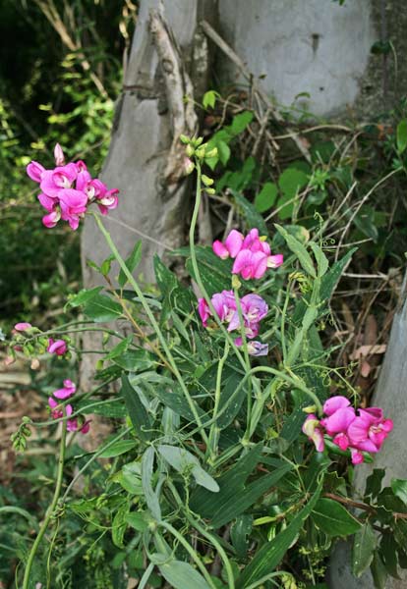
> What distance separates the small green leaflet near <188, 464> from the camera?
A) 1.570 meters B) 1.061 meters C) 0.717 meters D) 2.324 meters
C) 0.717 meters
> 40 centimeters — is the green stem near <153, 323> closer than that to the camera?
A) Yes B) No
B) No
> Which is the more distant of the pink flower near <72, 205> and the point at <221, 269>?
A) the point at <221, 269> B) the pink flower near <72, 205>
A) the point at <221, 269>
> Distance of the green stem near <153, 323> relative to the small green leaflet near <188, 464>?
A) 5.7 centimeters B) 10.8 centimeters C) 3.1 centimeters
B) 10.8 centimeters
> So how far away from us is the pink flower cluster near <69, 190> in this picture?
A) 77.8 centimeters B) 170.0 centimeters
A) 77.8 centimeters
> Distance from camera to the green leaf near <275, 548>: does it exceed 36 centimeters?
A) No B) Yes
B) Yes
